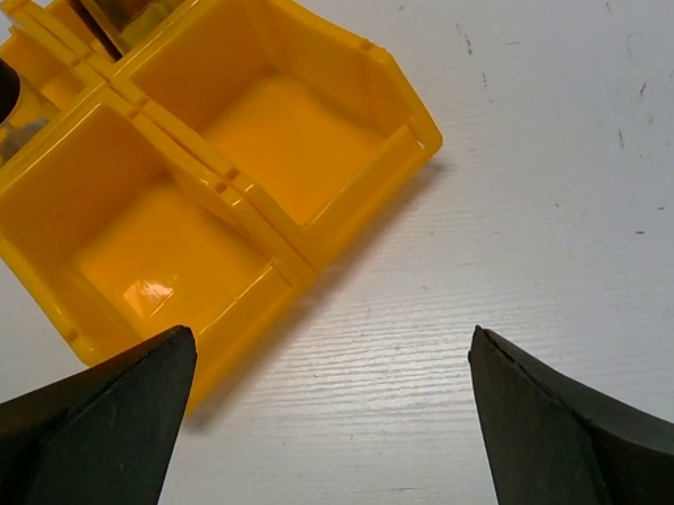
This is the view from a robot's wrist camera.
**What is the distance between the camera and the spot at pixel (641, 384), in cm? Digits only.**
27.5

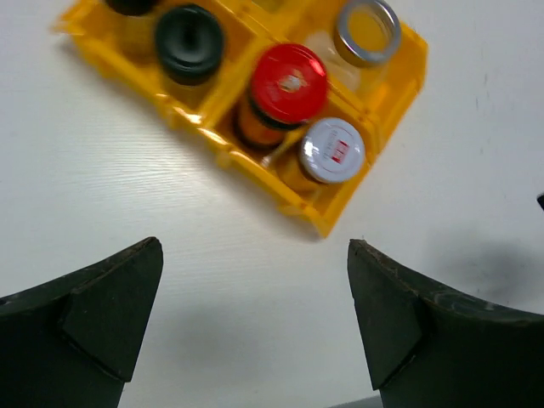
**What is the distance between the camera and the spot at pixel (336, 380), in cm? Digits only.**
39.9

